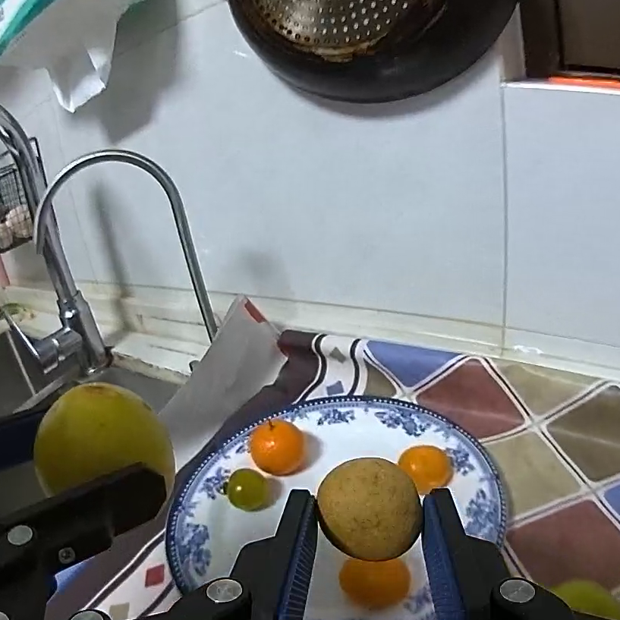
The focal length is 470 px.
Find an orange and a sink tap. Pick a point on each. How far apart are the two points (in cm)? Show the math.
Orange: pixel (275, 445), depth ≈ 31.7 cm
Sink tap: pixel (81, 342), depth ≈ 51.1 cm
Gap in the image plane ≈ 31.2 cm
Depth gap = 51.1 − 31.7 = 19.4 cm
Straight-line distance = √(gap in the image plane² + depth gap²) = √(31.2² + 19.4²) = 36.7 cm
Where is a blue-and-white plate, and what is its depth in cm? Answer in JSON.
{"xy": [208, 530], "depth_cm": 28.4}
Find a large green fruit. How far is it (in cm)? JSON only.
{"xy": [98, 428], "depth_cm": 12.5}
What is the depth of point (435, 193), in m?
0.325
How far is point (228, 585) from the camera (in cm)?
7.8
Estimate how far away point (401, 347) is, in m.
0.384
